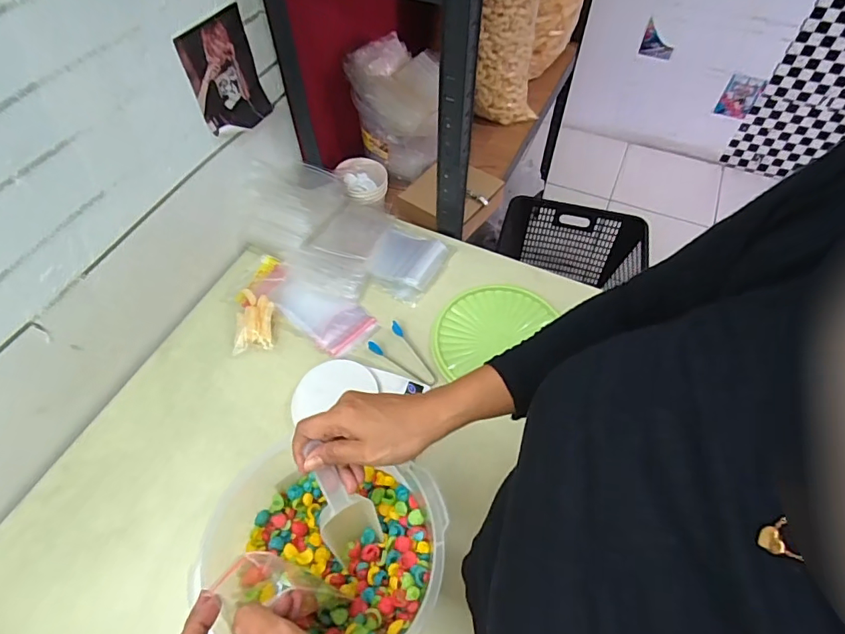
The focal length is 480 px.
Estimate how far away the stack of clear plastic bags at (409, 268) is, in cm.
81.9
